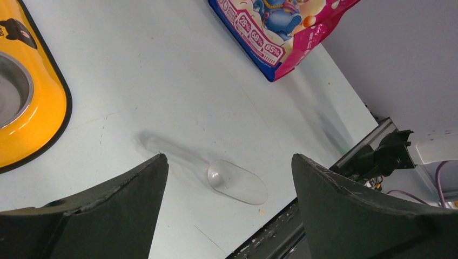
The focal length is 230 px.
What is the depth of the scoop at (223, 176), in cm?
44.8
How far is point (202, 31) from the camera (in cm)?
58.0
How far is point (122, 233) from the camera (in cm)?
8.9
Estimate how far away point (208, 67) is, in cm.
54.0
